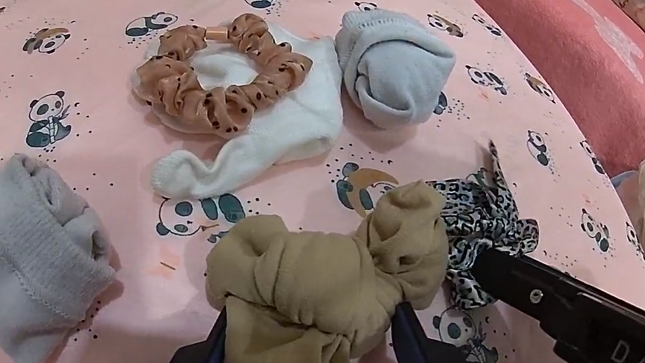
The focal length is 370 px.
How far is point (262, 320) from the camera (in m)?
0.103
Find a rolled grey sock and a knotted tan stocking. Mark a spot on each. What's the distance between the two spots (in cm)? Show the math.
Rolled grey sock: pixel (18, 258), depth ~ 7.6 cm
Knotted tan stocking: pixel (310, 300), depth ~ 9.8 cm
Gap across the image ~ 8.2 cm
Depth gap = 9.8 - 7.6 = 2.2 cm
Total distance = sqrt(gap across the image**2 + depth gap**2) = sqrt(8.2**2 + 2.2**2) = 8.5 cm
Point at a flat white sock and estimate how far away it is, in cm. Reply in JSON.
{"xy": [262, 151], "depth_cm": 14.1}
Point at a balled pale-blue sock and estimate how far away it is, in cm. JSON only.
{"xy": [394, 73], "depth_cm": 14.7}
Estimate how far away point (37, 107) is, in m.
0.138
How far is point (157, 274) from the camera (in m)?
0.123
